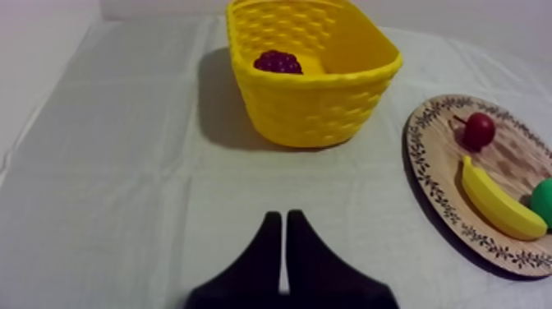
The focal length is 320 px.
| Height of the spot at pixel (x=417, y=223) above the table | 0 millimetres |
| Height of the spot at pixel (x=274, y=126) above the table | 38 millimetres |
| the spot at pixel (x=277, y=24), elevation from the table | 59 millimetres |
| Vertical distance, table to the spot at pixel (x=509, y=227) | 19 millimetres |
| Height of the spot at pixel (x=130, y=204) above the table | 0 millimetres |
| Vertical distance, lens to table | 280 millimetres |
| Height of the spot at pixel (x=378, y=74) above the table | 113 millimetres |
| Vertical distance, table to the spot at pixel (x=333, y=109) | 69 millimetres |
